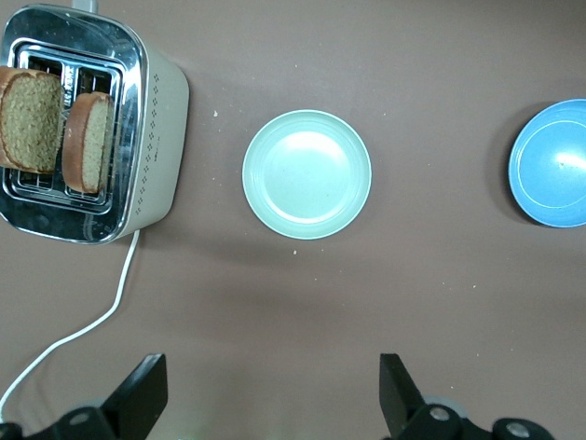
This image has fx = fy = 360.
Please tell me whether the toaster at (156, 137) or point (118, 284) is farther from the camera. Point (118, 284).
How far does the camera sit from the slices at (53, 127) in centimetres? 41.0 centimeters.
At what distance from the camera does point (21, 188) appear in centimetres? 40.0 centimeters.
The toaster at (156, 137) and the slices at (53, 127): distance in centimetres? 11.0 centimeters.
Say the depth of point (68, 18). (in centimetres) 37.4 centimeters.
